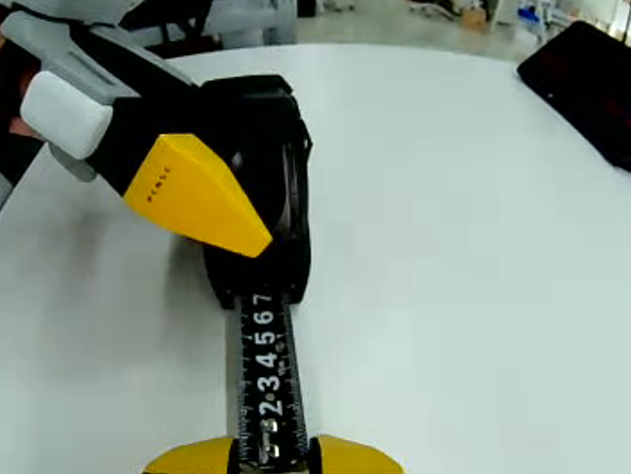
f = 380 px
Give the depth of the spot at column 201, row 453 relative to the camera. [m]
approx. 0.087 meters
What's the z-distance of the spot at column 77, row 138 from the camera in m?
approx. 0.101 meters
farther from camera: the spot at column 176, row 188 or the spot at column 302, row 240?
the spot at column 302, row 240
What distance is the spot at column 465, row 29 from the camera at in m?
approx. 3.298 meters
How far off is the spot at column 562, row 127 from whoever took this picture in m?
approx. 0.338 meters
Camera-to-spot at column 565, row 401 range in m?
approx. 0.140 meters
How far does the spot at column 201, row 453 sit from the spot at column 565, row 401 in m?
approx. 0.163 meters
